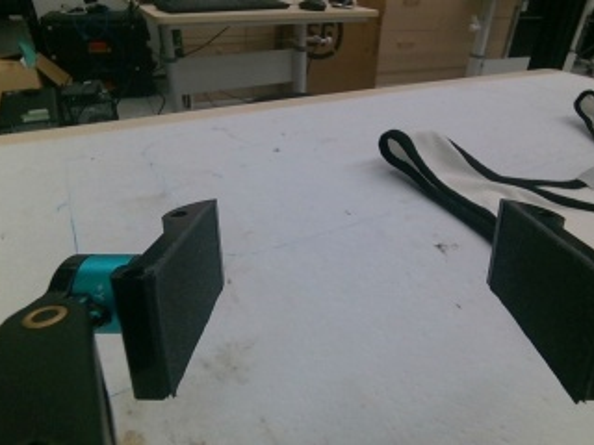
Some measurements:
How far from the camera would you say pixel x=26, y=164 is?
1.0 ft.
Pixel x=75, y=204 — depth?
0.8 ft.
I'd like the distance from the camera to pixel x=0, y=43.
6.1 ft.
